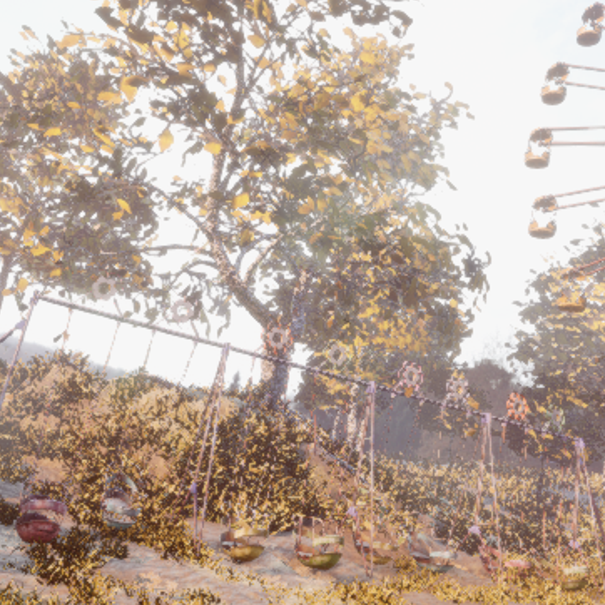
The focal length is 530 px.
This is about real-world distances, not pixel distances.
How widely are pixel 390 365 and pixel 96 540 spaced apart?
5182 centimetres

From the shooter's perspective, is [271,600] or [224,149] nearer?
[271,600]

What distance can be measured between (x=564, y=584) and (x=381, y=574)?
790cm

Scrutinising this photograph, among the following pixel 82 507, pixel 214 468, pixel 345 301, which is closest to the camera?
pixel 82 507

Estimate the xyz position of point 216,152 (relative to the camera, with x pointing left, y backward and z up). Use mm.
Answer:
(4561, -27365, 7854)

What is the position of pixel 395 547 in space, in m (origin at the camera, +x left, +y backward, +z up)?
(-3.22, -19.57, -8.63)

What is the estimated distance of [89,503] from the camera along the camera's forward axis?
59.5 feet

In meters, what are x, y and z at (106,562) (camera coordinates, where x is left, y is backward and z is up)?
(4.93, -13.39, -6.44)

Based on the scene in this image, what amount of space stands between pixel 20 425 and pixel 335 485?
1579 centimetres

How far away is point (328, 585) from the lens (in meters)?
15.6

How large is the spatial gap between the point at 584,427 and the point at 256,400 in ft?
112

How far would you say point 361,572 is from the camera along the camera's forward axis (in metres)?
18.1

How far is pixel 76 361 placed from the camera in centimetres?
3146

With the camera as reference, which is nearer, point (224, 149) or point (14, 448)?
point (14, 448)

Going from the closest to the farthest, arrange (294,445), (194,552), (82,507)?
(194,552) → (82,507) → (294,445)

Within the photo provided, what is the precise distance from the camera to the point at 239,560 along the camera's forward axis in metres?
17.4

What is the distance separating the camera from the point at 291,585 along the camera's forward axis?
15558mm

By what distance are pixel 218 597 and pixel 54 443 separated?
14.8 meters

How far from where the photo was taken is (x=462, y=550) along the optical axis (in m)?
29.9

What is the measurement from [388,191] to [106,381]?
29.0m

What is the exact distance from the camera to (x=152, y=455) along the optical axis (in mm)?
22716

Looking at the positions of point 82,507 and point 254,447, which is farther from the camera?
point 254,447

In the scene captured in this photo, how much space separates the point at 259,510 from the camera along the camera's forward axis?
2099 cm
